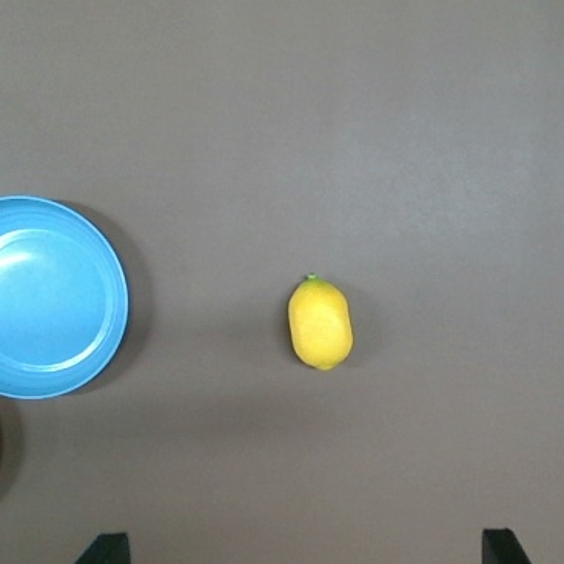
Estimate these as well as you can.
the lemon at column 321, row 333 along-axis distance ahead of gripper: 38.8 centimeters
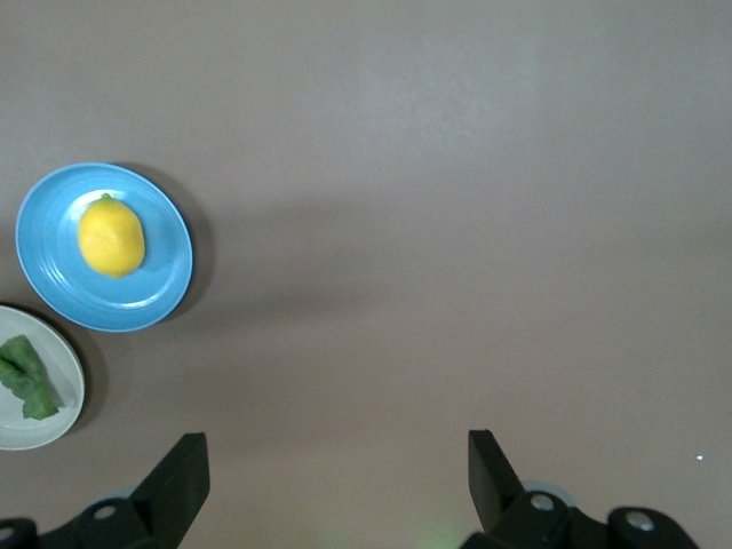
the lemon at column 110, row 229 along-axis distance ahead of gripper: 31.1 centimeters
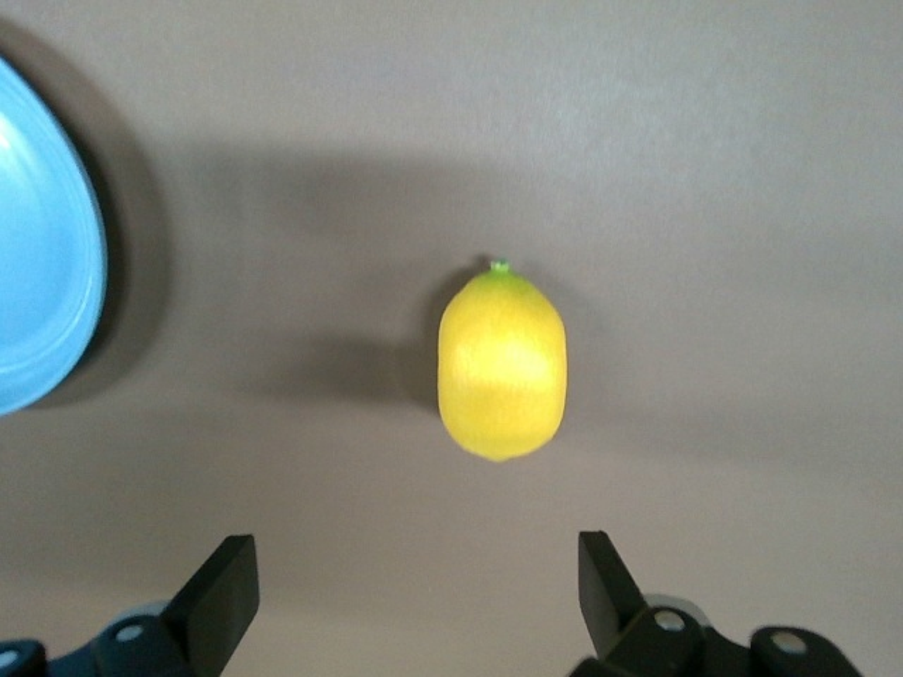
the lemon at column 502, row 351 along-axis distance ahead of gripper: 5.9 centimeters
